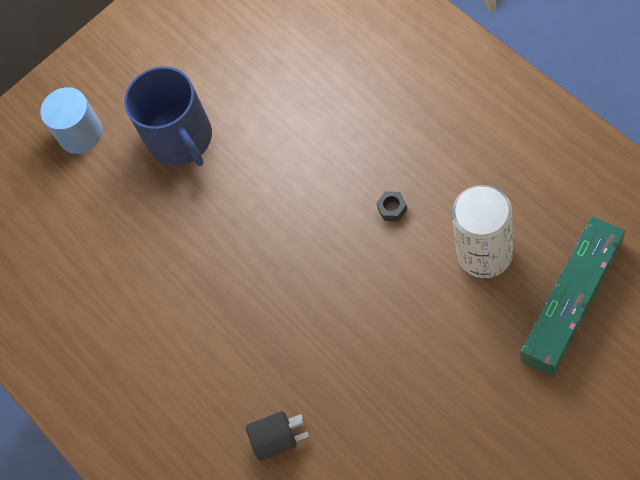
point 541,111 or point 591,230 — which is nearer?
point 591,230

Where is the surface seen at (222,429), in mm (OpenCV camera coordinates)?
(-113, 219, 1441)

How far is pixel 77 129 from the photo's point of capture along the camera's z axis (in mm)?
1573

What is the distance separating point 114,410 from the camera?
1.47m

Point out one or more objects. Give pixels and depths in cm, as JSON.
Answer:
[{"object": "nut", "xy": [388, 199], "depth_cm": 151.9}, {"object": "mug", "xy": [164, 105], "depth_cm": 161.3}]

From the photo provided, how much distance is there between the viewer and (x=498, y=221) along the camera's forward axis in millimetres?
1363

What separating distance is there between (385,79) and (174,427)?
1.693 feet

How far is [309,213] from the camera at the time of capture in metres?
1.54

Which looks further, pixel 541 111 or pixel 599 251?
pixel 541 111

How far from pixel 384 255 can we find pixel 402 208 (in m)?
0.06

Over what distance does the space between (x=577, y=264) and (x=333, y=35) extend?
1.509 ft

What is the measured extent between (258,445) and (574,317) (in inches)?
15.00

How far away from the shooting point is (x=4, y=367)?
151.4cm

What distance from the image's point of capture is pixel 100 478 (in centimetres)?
143.9

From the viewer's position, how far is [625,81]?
2.46 m

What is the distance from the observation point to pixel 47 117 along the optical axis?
5.161 feet

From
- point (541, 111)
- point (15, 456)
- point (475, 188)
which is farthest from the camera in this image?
point (15, 456)

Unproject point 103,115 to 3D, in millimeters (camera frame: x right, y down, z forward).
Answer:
(-285, -164, 1641)
